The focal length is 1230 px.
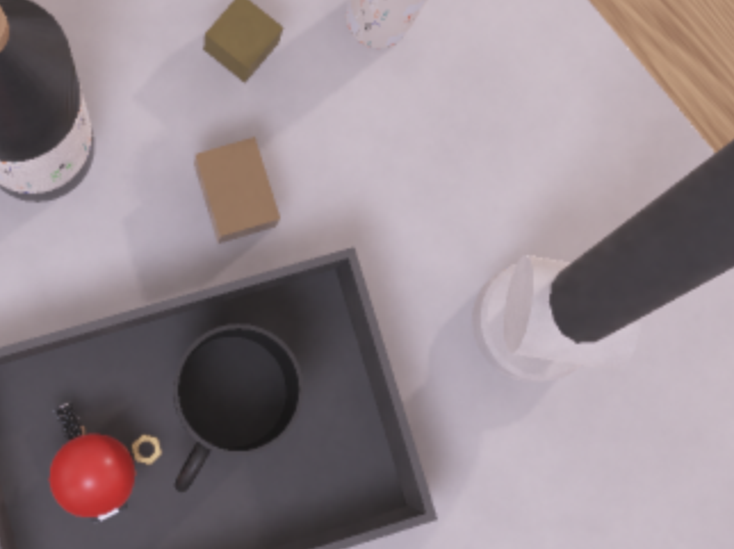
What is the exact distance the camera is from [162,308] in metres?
0.86

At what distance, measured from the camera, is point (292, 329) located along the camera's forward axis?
3.114ft

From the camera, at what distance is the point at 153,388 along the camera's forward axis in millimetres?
927

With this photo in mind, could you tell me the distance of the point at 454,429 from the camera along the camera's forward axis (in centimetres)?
96.4

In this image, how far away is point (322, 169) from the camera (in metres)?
0.97

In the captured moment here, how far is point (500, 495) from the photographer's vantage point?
37.94 inches

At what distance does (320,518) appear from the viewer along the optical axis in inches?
36.89

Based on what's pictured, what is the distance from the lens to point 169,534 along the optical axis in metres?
0.92

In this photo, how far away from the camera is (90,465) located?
2.747ft
